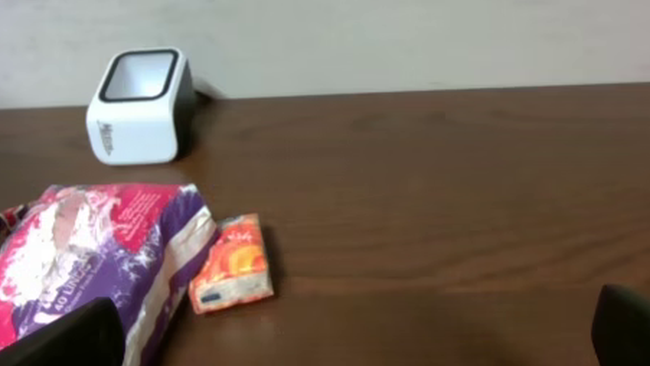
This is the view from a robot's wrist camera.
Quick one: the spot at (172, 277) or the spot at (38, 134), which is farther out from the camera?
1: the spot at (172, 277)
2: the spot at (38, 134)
2
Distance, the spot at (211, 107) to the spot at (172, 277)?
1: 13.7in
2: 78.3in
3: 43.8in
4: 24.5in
1
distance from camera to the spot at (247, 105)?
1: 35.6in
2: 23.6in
2
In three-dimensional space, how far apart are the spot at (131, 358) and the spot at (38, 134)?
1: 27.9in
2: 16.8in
2
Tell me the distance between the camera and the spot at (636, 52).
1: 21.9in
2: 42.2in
1
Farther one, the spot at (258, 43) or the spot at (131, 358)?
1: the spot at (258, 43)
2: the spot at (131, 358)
1
